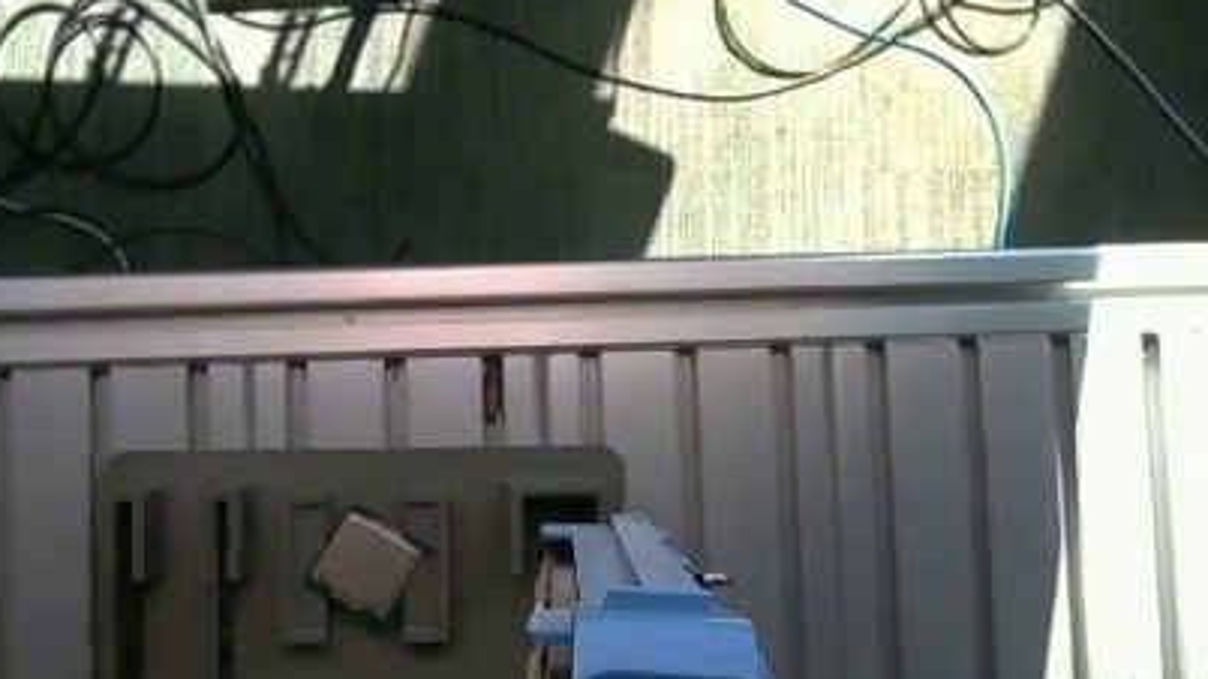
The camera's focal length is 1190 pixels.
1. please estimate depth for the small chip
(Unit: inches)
roughly 18.1 inches
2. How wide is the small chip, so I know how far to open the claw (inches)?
roughly 1.4 inches
